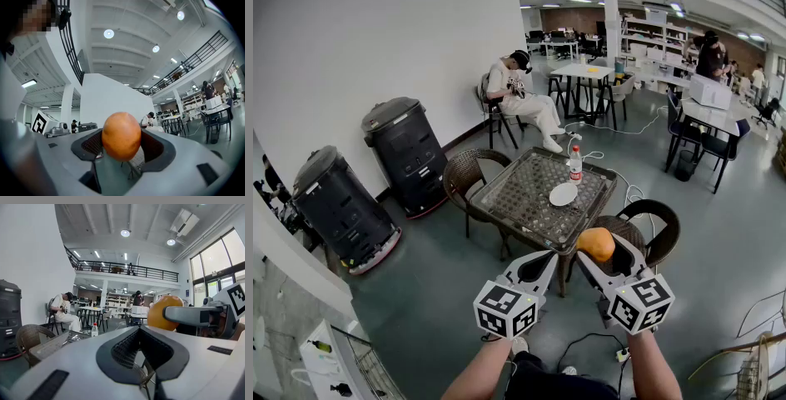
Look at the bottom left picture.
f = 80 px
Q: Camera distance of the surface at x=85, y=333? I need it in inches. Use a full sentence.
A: The surface at x=85, y=333 sits 88 in from the camera.
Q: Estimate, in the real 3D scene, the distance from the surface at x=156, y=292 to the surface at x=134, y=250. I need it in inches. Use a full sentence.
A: Taking depth into account, the surface at x=156, y=292 and the surface at x=134, y=250 are 171 in apart.
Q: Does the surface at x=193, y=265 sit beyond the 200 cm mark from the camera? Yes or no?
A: yes
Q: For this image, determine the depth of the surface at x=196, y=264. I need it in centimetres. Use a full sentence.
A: The surface at x=196, y=264 is at a depth of 287 cm.
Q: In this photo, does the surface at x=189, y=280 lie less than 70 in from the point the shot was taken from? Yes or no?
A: no
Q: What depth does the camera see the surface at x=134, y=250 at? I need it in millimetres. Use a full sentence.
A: Along the camera's viewing axis, the surface at x=134, y=250 is 4492 mm out.
